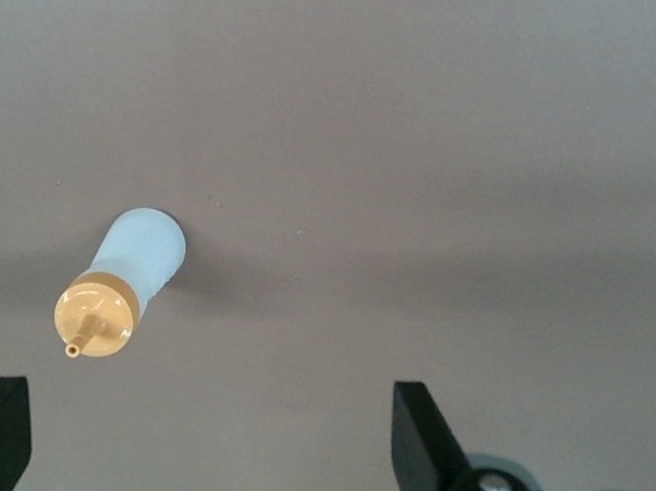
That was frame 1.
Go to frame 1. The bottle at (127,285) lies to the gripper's left.
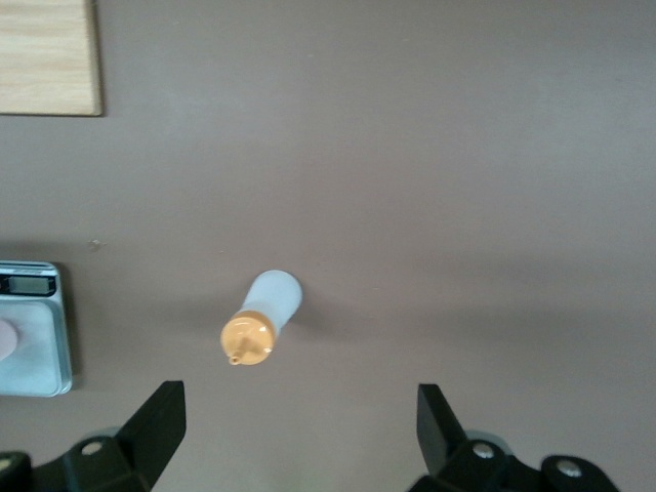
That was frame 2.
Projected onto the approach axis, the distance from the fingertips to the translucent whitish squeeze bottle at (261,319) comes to nine inches.
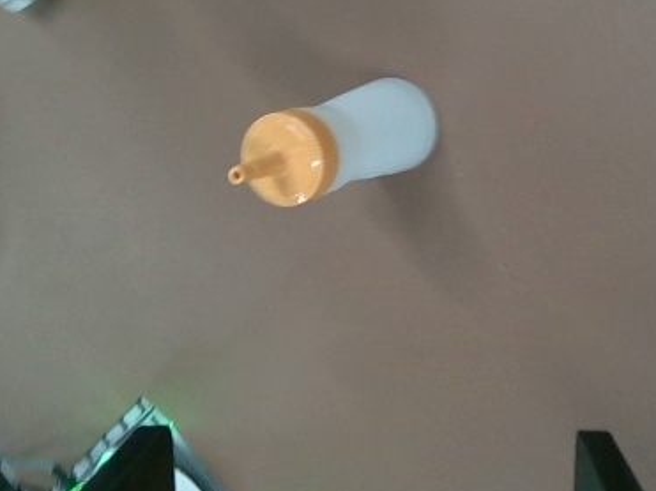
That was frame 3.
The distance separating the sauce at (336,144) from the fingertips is ten inches.
